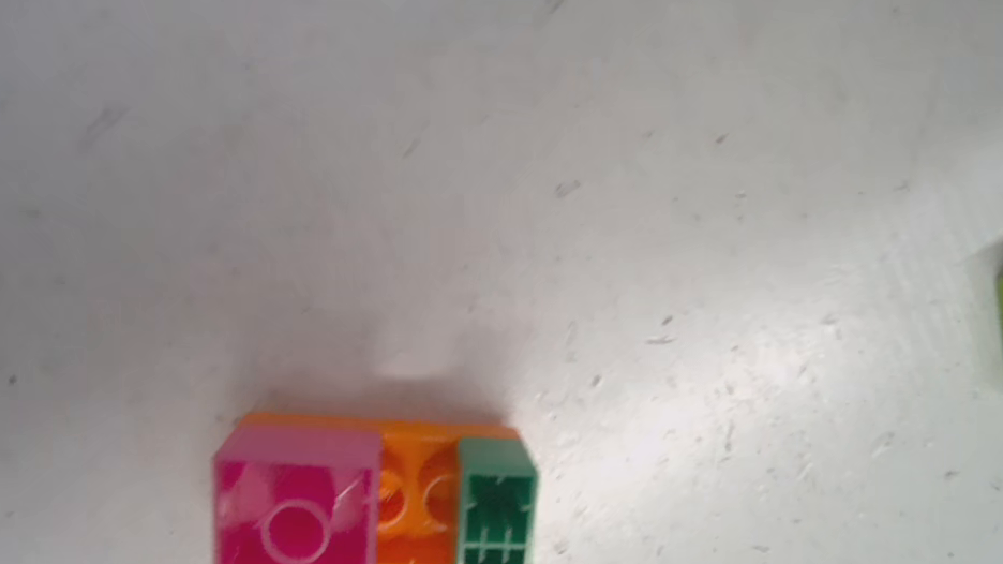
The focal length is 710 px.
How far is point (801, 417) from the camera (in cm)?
18.2
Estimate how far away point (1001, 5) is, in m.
0.163
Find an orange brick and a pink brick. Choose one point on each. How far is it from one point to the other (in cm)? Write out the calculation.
Orange brick: pixel (420, 445), depth ≈ 16.1 cm
Pink brick: pixel (299, 480), depth ≈ 14.2 cm
Gap across the image ≈ 2.3 cm
Depth gap = 16.1 − 14.2 = 1.9 cm
Distance = √(gap across the image² + depth gap²) = √(2.3² + 1.9²) = 3.0 cm
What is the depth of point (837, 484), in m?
0.187
